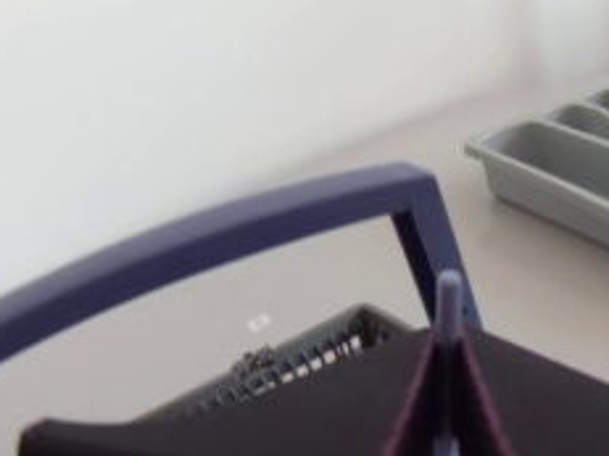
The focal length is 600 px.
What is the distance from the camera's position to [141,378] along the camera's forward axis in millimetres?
461

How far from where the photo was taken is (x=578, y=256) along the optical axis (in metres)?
0.442

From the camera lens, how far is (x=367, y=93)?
0.796 m

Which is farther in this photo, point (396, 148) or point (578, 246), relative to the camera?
point (396, 148)

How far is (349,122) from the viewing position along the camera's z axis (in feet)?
2.620

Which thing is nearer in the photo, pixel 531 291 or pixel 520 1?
pixel 531 291

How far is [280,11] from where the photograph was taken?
2.322 feet

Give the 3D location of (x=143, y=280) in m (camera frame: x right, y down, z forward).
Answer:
(-0.039, 0.013, 0.139)

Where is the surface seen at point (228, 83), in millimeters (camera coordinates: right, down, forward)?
(-97, -172, 708)

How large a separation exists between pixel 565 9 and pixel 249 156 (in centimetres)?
60.9

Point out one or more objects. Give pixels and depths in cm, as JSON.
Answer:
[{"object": "blue handle", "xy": [156, 283], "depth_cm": 14.1}]

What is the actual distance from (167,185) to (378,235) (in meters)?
0.287

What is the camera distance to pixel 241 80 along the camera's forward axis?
28.11 inches

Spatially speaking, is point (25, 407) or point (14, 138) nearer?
point (25, 407)

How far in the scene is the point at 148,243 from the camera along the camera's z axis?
0.467 feet

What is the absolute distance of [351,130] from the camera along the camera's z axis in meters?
0.804

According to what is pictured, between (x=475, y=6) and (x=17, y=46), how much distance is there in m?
0.642

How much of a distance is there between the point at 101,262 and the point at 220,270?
0.449 meters
